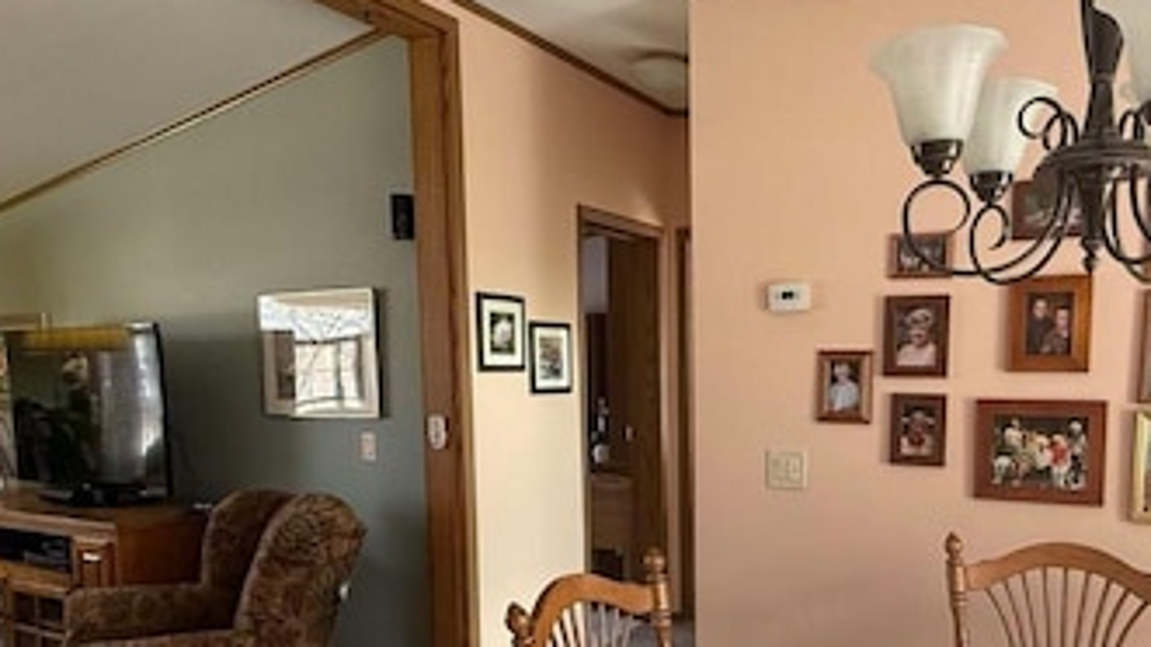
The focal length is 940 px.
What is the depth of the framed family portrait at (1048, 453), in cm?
268.6
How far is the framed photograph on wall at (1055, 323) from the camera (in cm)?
264.3
